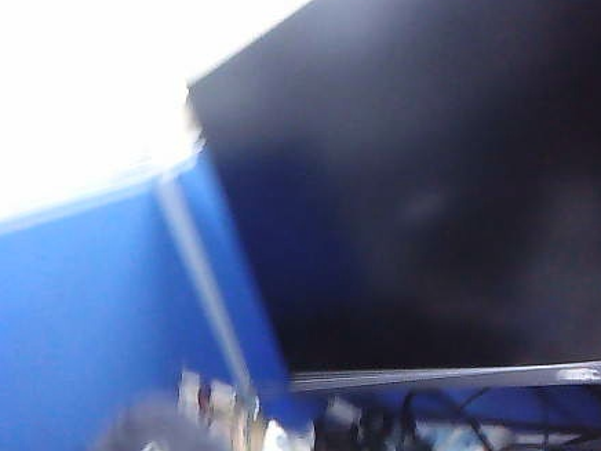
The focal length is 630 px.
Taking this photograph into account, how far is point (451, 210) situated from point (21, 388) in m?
0.484

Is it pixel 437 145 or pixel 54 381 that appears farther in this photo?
pixel 54 381

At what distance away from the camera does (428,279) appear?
0.560 meters

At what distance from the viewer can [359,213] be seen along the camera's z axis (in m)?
0.580

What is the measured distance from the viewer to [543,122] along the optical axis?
45.9 centimetres

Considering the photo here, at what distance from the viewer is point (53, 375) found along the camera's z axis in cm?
69.8

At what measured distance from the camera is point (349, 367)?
0.650 metres

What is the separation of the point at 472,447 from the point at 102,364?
1.408ft

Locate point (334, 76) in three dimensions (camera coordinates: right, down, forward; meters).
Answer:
(0.029, -0.130, 0.546)

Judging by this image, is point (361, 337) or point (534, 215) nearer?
point (534, 215)

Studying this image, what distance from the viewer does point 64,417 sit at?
2.297ft

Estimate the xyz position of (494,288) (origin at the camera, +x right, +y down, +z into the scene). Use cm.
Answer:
(15.8, 5.2, 52.6)

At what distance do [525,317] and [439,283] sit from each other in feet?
0.245

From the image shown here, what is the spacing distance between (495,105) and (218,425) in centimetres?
45.6

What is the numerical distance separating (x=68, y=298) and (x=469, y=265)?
46.2 cm

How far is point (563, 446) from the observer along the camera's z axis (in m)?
0.614

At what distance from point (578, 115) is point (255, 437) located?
45.6cm

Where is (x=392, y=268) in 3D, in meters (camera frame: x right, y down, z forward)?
(0.084, 0.039, 0.579)

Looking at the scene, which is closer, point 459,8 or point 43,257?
point 459,8

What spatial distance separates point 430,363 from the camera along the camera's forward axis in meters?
0.588

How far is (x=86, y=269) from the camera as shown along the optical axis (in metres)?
0.758
